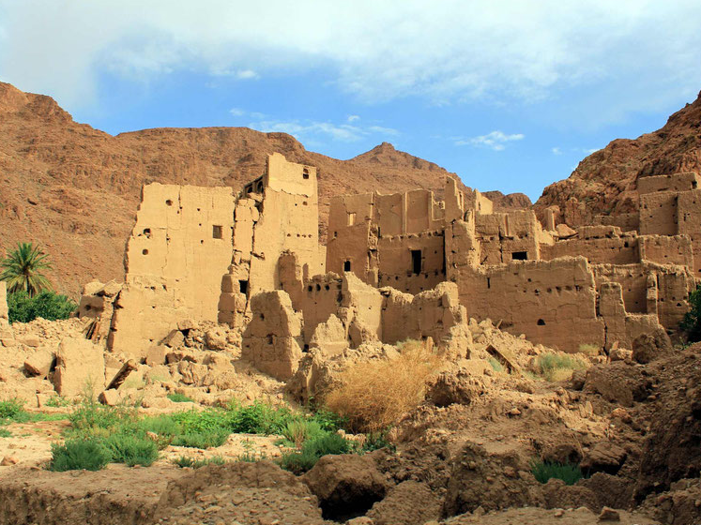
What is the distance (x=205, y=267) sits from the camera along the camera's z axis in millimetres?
24945

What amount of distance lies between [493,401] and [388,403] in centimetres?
181

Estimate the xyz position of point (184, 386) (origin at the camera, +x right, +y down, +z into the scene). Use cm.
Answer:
(-359, 269, 1462)

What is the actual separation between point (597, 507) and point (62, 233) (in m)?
67.0

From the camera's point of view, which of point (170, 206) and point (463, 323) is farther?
point (170, 206)

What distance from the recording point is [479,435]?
27.8 feet

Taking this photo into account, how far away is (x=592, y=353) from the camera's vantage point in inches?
724

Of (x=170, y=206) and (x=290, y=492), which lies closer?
(x=290, y=492)

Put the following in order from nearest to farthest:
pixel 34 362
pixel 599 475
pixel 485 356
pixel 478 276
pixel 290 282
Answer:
pixel 599 475 → pixel 34 362 → pixel 485 356 → pixel 478 276 → pixel 290 282

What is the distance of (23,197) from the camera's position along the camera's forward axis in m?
68.6

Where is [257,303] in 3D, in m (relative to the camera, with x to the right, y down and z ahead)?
(-2.27, 1.00, 16.57)

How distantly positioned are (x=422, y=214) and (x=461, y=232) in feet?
18.5

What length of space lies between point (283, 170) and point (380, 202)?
4.48 meters

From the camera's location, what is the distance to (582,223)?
41.1 m

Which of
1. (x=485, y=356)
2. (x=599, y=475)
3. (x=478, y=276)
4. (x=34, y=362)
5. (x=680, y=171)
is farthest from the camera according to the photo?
(x=680, y=171)

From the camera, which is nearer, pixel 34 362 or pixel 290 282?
pixel 34 362

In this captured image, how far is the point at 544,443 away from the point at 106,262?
2392 inches

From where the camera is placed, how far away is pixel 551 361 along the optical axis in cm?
1693

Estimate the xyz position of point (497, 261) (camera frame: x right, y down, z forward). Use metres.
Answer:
(5.56, -0.05, 25.72)

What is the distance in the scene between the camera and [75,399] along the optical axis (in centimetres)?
1252

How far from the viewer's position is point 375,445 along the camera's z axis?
29.5ft

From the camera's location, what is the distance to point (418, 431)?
8985 mm

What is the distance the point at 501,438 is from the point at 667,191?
25400 mm
